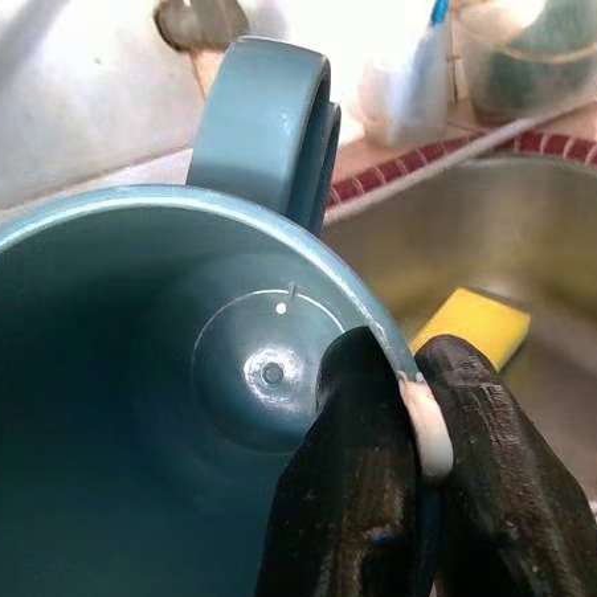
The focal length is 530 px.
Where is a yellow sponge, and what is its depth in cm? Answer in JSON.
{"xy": [470, 317], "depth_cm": 42.1}
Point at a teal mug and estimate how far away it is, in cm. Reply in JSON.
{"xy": [134, 336], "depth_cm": 12.6}
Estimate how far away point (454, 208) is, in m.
0.40
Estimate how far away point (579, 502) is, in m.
0.06
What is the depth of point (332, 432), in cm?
6.4
